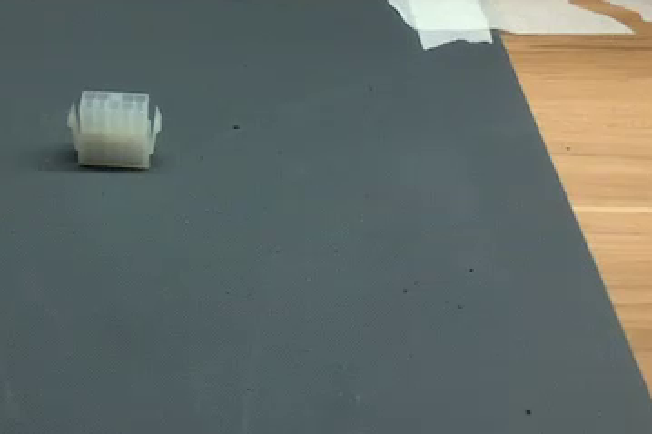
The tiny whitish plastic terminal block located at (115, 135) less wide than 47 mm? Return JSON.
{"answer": true}
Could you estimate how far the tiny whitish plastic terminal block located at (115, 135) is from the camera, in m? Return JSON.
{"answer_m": 0.367}
